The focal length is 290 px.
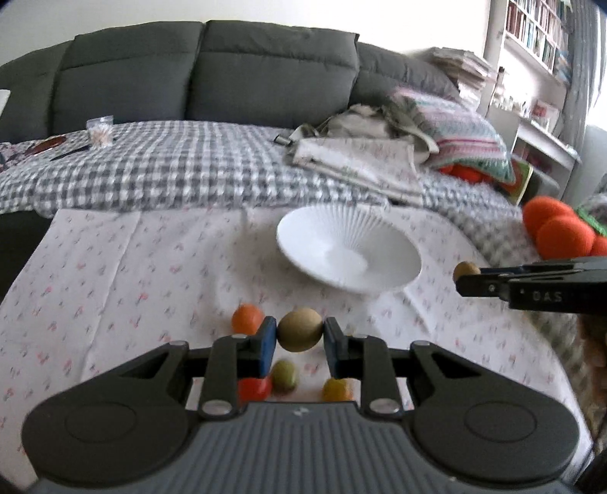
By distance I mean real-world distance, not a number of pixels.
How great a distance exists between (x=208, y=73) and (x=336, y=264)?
852 millimetres

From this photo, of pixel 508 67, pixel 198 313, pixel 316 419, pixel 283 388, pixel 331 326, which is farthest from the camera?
pixel 508 67

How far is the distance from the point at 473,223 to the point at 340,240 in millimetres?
304

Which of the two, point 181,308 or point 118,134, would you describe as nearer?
point 181,308

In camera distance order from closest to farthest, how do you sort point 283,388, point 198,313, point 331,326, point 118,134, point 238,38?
point 331,326 → point 283,388 → point 198,313 → point 118,134 → point 238,38

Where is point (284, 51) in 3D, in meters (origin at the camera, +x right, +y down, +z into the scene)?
(-0.065, -0.702, 0.850)

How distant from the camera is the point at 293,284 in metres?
0.371

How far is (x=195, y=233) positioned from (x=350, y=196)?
1.019 ft

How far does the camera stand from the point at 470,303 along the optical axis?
381 millimetres

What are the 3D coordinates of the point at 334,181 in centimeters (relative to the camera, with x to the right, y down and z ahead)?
(6.5, -13.7, 58.1)

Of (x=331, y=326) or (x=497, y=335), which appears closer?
(x=331, y=326)

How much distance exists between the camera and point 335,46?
882mm

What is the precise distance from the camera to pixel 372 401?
6.1cm

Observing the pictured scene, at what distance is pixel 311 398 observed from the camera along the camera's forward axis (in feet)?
0.796

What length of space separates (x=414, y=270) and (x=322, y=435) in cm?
36.4

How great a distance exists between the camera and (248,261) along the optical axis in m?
0.393

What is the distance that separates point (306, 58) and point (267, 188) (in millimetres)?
673

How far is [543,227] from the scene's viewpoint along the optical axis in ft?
1.335

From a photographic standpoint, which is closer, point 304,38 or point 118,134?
point 118,134

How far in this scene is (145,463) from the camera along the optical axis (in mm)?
36

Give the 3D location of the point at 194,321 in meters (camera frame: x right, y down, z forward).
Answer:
(-0.122, 0.083, 0.296)

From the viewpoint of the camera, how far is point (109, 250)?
36.1cm

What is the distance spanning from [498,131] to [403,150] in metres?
1.097
